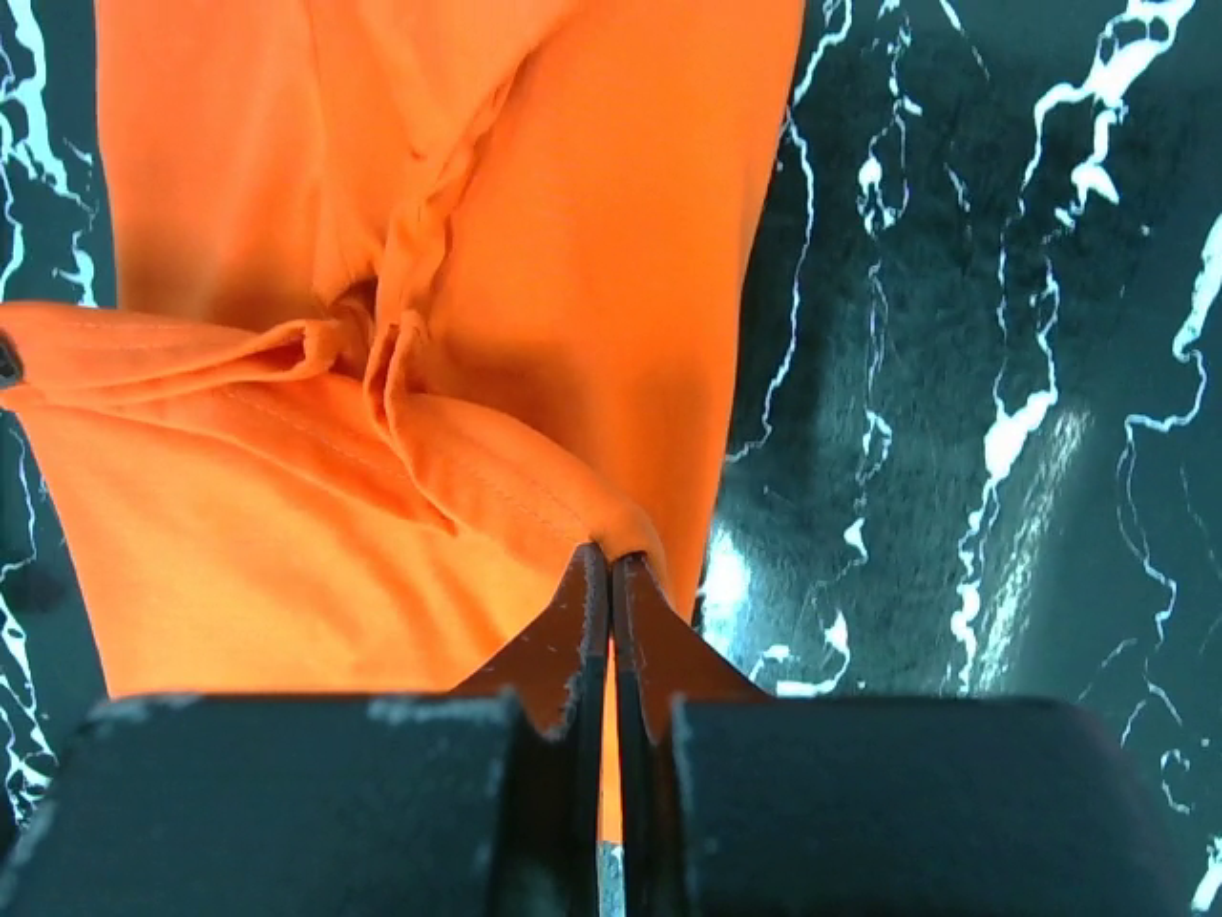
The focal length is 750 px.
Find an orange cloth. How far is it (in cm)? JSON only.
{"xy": [413, 354], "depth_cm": 21.5}
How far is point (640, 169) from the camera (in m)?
0.20
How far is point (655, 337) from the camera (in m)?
0.21
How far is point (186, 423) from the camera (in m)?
0.21
